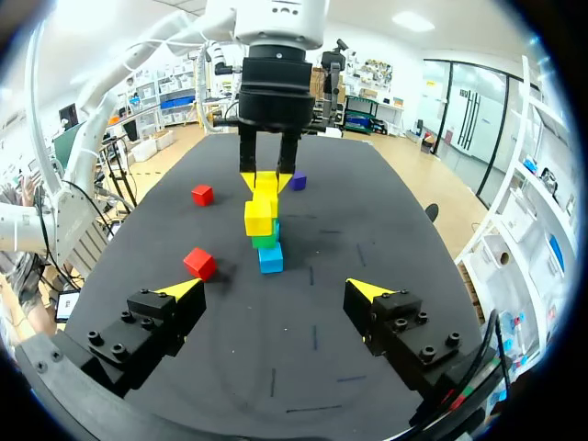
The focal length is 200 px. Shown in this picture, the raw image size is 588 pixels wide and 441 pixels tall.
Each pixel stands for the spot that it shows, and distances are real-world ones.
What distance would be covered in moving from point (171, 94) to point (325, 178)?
15.632 ft

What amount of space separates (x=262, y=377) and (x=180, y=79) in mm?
4898

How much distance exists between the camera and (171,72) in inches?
116.96

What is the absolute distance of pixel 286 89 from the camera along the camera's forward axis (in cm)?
15.6

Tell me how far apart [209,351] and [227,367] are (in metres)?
0.028

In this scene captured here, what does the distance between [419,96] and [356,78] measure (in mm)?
1896

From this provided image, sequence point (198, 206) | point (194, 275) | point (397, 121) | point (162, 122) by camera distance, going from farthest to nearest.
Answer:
point (397, 121) > point (162, 122) > point (198, 206) > point (194, 275)

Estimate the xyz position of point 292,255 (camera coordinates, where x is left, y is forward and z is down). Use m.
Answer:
(-0.017, 0.282, 0.062)

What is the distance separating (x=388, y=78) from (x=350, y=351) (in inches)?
211.21

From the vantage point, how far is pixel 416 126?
3.798 meters

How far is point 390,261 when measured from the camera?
273 millimetres

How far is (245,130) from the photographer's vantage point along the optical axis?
212 mm

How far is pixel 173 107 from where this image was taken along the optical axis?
344.3 cm

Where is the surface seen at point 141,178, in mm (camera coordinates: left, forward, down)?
(1825, 2042, -461)

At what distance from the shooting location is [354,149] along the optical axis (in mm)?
633

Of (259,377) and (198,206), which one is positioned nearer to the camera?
(259,377)

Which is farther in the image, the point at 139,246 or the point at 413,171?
the point at 413,171

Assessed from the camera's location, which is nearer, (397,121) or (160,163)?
(160,163)

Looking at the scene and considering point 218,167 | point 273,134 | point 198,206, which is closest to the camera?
point 198,206

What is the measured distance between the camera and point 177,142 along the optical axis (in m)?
2.948

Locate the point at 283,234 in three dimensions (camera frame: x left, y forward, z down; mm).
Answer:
(-3, 315, 34)

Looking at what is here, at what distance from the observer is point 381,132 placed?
3786 millimetres

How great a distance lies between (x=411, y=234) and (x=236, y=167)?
0.439 meters
